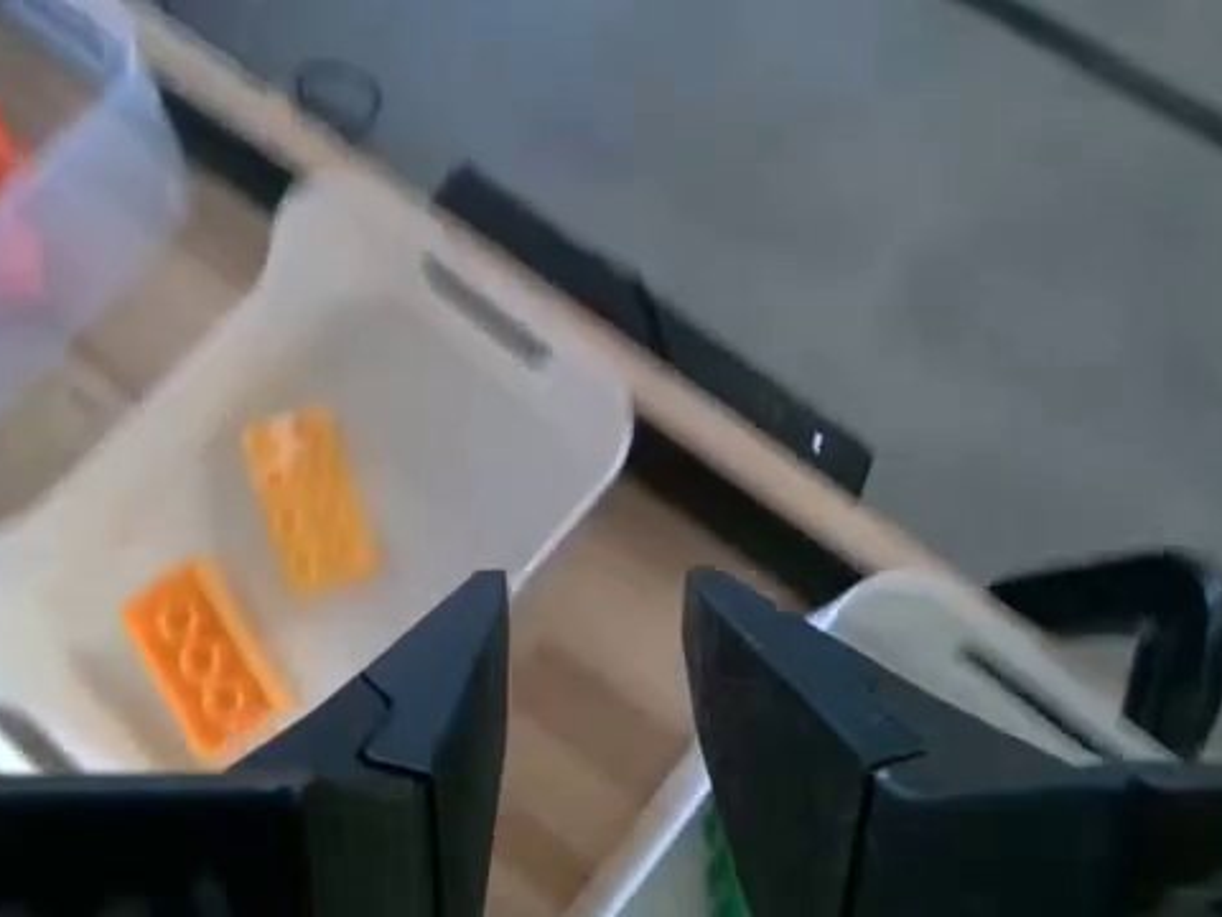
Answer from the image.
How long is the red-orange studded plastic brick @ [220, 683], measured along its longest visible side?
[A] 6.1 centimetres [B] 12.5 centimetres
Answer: A
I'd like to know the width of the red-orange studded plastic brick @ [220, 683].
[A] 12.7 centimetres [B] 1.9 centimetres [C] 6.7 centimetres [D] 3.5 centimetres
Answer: D
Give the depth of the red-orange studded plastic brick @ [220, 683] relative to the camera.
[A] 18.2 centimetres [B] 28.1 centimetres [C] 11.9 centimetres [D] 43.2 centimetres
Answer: B
